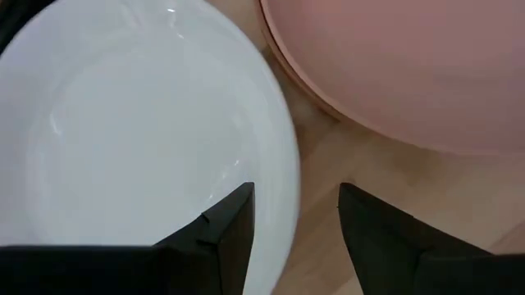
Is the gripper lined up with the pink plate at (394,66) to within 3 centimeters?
No.
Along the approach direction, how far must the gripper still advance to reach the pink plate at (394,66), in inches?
Looks like 2.3 inches.
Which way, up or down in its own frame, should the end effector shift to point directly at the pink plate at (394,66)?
Shift up.
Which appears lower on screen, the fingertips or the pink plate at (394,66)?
In the photo, the fingertips appear lower than the pink plate at (394,66).
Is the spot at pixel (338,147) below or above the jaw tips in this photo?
The spot at pixel (338,147) appears above the jaw tips in the photo.
